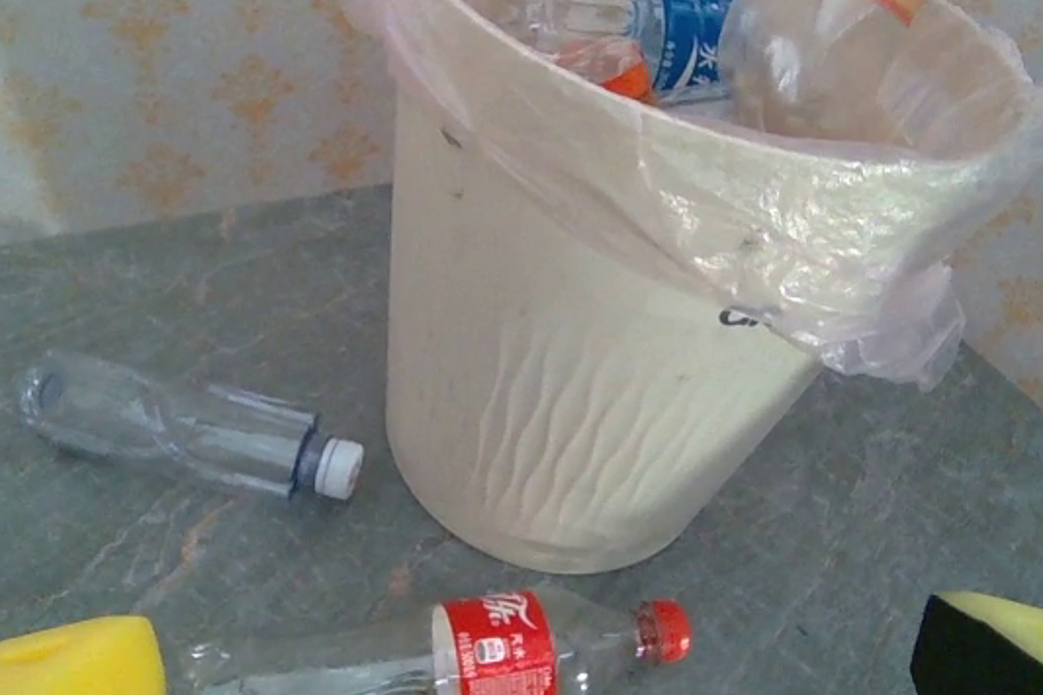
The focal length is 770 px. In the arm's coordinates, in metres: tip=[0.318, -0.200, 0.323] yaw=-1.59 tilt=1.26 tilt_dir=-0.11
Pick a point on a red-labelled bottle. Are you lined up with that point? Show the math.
Red-labelled bottle: pixel (498, 664)
Going straight down, the gripper lands: below the picture
Offset right in the picture: about 0.044 m
Offset up in the picture: about 0.105 m
Picture right, in the arm's axes = (cos(yaw), sin(yaw)) = (cos(-1.59), sin(-1.59)) = (-0.019, -1.000)
Picture up, in the arm's axes = (-sin(yaw), cos(yaw)) = (1.000, -0.019)
Move = offset right * picture right + offset up * picture up = 0.044 * (-0.019, -1.000) + 0.105 * (1.000, -0.019) = (0.104, -0.046) m
New position = tip + move = (0.318, -0.200) + (0.104, -0.046) = (0.422, -0.246) m
Distance to move = sqrt(0.104^2 + (-0.046)^2) = 0.114 m
Lined up (within 0.02 m)? 0.114 >= 0.02, so no
